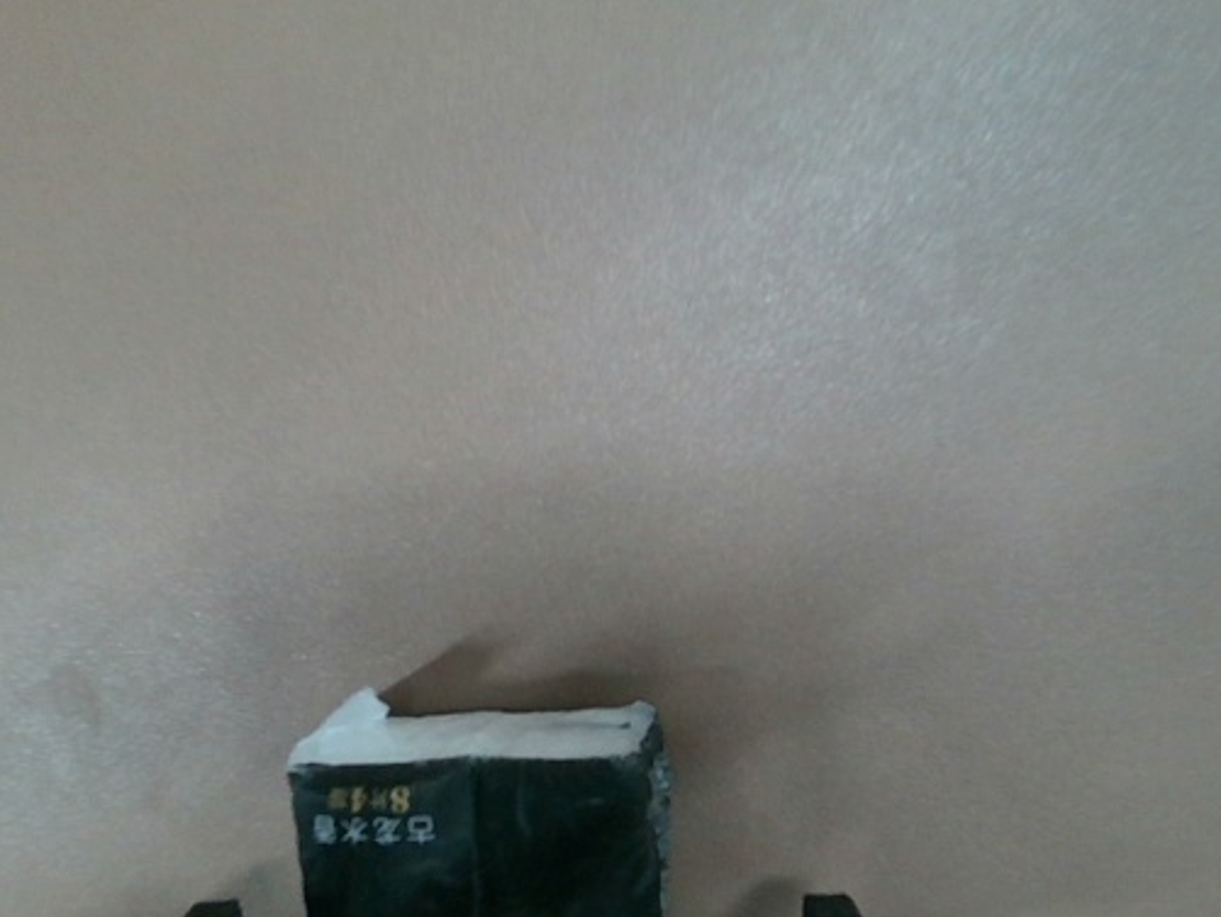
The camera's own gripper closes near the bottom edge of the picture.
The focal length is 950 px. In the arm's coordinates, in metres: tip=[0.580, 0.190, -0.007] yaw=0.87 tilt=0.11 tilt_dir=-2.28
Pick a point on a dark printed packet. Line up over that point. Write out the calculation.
Dark printed packet: at (481, 849)
Where the gripper would land: (526, 915)
Offset right in the image: about -0.001 m
Offset up in the image: about 0.024 m
Image right, in the arm's axes = (cos(yaw), sin(yaw)) = (cos(0.87), sin(0.87)) = (0.645, 0.764)
Image up, in the arm's axes = (-sin(yaw), cos(yaw)) = (-0.764, 0.645)
Move = offset right * image right + offset up * image up = -0.001 * (0.645, 0.764) + 0.024 * (-0.764, 0.645) = (-0.019, 0.015) m
Target = tip + move = (0.580, 0.190) + (-0.019, 0.015) = (0.561, 0.205) m
Distance to move = sqrt((-0.019)^2 + 0.015^2) = 0.024 m
Lined up to begin with (within 0.02 m)? 0.024 >= 0.02, so no
